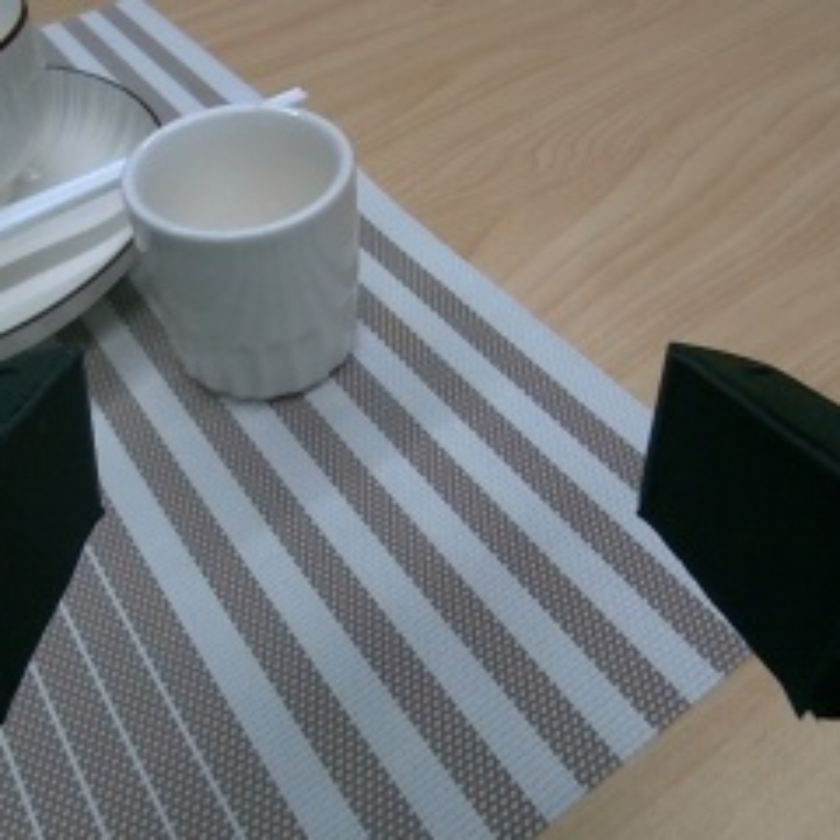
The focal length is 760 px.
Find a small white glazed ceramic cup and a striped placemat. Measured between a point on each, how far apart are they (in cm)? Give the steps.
Small white glazed ceramic cup: at (239, 180), depth ≈ 24.2 cm
Striped placemat: at (383, 631), depth ≈ 19.6 cm
Gap across the image ≈ 13.7 cm
Depth gap = 24.2 - 19.6 = 4.6 cm
Distance = √(gap across the image² + depth gap²) = √(13.7² + 4.6²) = 14.5 cm
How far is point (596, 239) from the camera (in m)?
0.28
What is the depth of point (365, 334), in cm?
26.1
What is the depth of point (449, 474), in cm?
22.3
